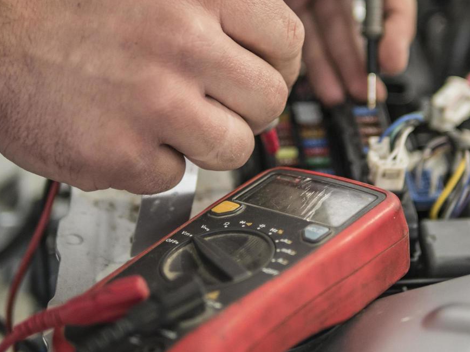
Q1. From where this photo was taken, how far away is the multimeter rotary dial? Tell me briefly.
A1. 45 cm or so.

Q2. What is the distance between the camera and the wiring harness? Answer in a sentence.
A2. I'd say 56 cm.

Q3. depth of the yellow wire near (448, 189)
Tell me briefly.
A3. Close to 54 cm.

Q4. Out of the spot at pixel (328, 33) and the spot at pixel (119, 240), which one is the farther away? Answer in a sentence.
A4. The spot at pixel (328, 33) is deeper.

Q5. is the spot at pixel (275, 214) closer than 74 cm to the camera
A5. Yes.

